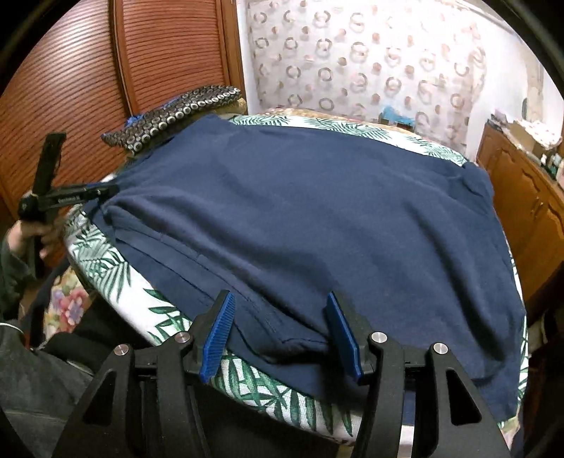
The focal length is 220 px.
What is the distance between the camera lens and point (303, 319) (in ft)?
0.366

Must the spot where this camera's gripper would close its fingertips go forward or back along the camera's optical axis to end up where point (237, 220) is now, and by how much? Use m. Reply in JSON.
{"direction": "forward", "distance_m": 0.039}

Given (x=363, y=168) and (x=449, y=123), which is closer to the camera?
(x=363, y=168)

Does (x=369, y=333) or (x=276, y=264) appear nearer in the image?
(x=369, y=333)

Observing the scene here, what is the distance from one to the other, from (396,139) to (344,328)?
31.0cm

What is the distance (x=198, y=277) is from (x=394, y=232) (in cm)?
13.9

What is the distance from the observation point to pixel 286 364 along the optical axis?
103mm

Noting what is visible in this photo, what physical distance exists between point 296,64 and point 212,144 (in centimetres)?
191.1

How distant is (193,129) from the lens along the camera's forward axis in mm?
323

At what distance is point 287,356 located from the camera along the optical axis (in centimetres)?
10.3

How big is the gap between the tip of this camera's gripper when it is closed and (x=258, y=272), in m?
0.024

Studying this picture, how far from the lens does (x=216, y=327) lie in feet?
0.272

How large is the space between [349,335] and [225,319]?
0.056 meters

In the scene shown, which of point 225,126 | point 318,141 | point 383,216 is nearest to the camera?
point 383,216

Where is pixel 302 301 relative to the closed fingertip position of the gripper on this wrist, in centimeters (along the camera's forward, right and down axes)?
(-1.0, 1.1, -0.3)

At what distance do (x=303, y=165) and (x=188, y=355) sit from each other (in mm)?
203

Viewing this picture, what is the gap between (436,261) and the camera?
123 mm

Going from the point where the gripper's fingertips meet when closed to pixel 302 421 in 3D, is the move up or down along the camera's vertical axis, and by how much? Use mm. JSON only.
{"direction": "down", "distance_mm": 53}

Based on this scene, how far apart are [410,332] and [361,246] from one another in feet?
0.209

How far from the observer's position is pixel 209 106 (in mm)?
398

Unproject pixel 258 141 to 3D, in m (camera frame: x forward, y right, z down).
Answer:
(0.275, -0.031, -0.135)

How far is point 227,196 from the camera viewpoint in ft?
0.643

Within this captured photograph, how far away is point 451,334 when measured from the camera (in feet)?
0.298

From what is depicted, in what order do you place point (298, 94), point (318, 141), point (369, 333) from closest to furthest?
point (369, 333)
point (318, 141)
point (298, 94)

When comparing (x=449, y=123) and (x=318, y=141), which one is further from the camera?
(x=449, y=123)

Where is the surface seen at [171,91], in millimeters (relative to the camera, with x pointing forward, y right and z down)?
(781, -531, -722)

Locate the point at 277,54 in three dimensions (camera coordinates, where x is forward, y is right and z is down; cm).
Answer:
(148.2, -4.0, -173.0)
